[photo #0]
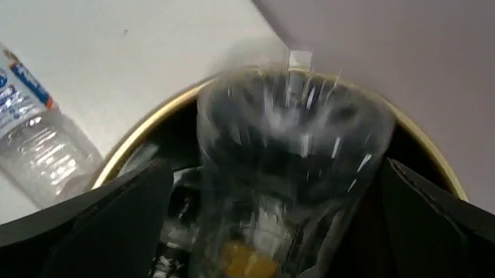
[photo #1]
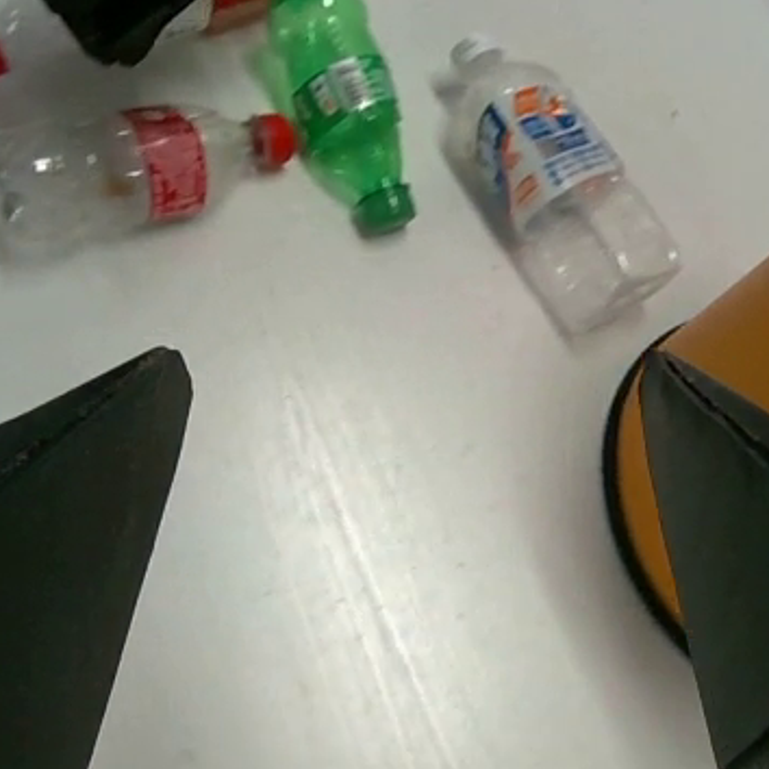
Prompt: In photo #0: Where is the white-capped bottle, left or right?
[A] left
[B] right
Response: [A] left

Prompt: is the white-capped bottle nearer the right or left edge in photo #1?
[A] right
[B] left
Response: [A] right

